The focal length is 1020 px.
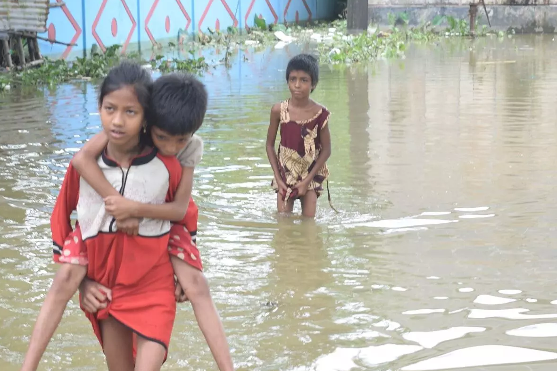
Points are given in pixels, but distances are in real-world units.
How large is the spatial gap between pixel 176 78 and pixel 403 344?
1.54 meters

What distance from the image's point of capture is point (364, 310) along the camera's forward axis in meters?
4.55

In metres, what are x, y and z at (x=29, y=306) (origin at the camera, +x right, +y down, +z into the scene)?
(-1.15, 0.56, 4.66)

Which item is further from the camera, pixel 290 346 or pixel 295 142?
pixel 295 142

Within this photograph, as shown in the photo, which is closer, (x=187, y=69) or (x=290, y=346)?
(x=290, y=346)

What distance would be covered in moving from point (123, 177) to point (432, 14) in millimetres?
21831

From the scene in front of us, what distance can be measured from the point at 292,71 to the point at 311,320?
83.0 inches

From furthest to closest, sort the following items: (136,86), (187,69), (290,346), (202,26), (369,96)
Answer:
(202,26), (187,69), (369,96), (290,346), (136,86)

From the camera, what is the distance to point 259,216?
21.3ft

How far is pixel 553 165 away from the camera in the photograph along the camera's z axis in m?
7.77

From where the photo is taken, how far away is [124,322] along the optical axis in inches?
130

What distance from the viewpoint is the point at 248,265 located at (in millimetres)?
5374

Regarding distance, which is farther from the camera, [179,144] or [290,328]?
[290,328]

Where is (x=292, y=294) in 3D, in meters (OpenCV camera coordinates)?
(0.06, 0.52, 4.87)

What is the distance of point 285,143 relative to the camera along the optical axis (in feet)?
21.0

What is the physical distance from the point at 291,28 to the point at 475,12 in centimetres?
695

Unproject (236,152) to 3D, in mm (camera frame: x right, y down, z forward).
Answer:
(-357, -281, 8655)

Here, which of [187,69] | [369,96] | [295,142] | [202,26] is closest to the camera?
[295,142]

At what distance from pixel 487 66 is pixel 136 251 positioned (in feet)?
44.7

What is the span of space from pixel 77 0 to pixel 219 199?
1186cm

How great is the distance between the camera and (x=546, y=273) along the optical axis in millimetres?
5008

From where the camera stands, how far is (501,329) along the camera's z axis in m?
4.19

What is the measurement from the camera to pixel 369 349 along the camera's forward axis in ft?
13.3
